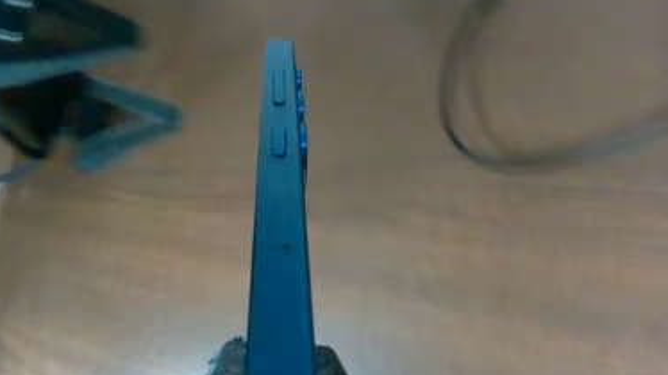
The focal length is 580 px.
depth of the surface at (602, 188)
Approx. 352mm.

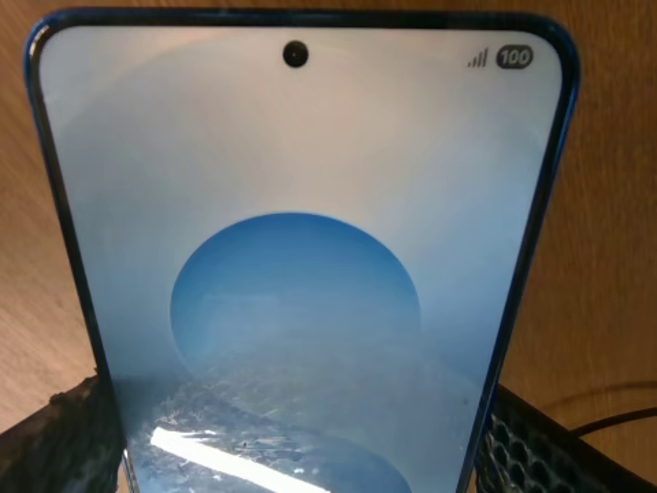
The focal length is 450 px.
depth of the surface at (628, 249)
Approx. 218mm.

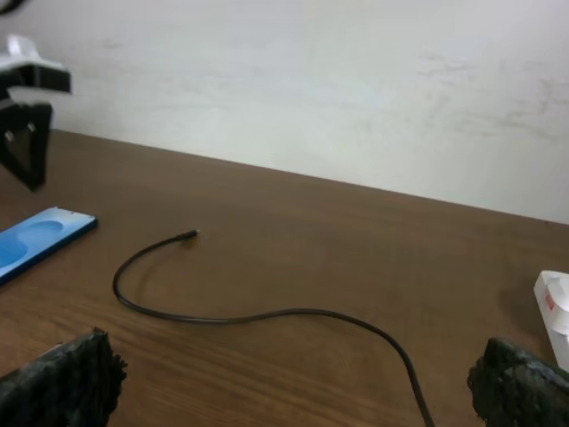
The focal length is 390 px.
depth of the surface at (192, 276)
Approx. 401mm.

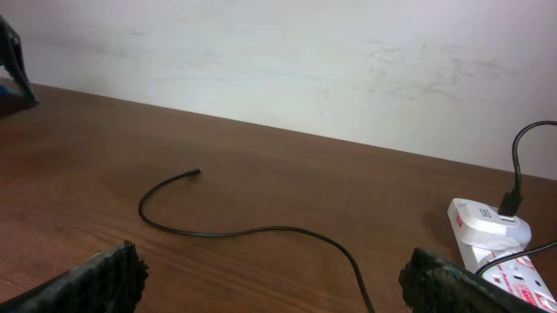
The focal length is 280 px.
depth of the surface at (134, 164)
Approx. 471mm.

